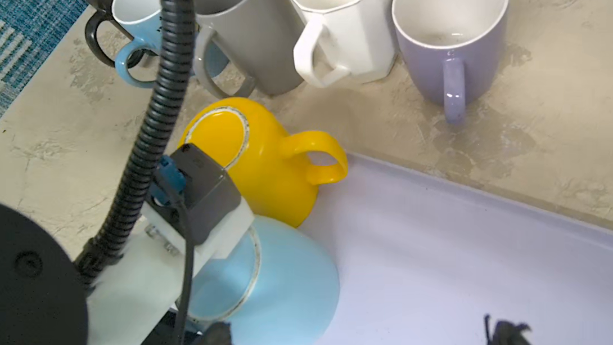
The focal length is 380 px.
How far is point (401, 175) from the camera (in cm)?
32.2
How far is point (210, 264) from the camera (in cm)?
20.1
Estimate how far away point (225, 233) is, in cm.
18.2
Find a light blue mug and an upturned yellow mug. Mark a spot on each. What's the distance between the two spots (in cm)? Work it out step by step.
Light blue mug: at (293, 296), depth ≈ 24.9 cm
Upturned yellow mug: at (258, 168), depth ≈ 25.5 cm
Offset across the image ≈ 8.2 cm
Depth offset = 25.5 - 24.9 = 0.6 cm
Straight-line distance = √(offset across the image² + depth offset²) = √(8.2² + 0.6²) = 8.2 cm
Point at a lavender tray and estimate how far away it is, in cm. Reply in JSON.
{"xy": [556, 267], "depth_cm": 26.4}
